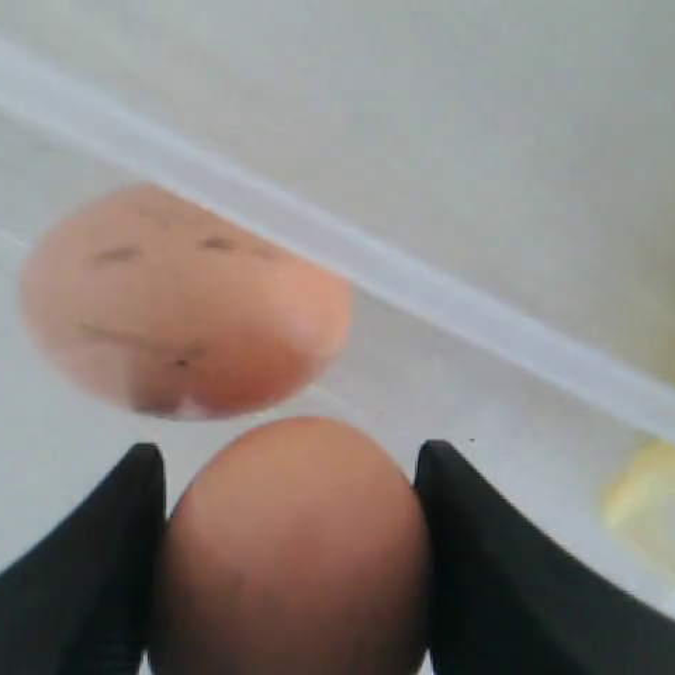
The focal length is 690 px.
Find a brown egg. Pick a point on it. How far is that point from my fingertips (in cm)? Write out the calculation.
Where the fingertips would meet: at (291, 493), depth: about 12.0 cm
Brown egg: at (291, 568), depth: about 8.3 cm
Forward = object depth - fingertip depth = 8.3 - 12.0 = -3.7 cm
Right of the fingertips: about 0.0 cm
Down from the fingertips: about -0.1 cm
Total distance = sqrt(forward^2 + right^2 + down^2) = sqrt((-3.7)^2 + 0.0^2 + (-0.1)^2) = 3.7 cm
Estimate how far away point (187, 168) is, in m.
0.154
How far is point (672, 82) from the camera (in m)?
0.142
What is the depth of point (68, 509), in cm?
17.7
